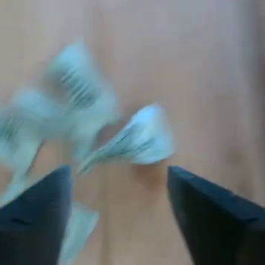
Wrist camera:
Tell me the sideways distance I'd have to cover to line up with the loose packets @ <70, 121>. Measure in centimeters.
Answer: left 2.9 cm
How far ahead along the tool axis is the loose packets @ <70, 121> from the TCP? Measure in centimeters.
Answer: about 4.7 cm
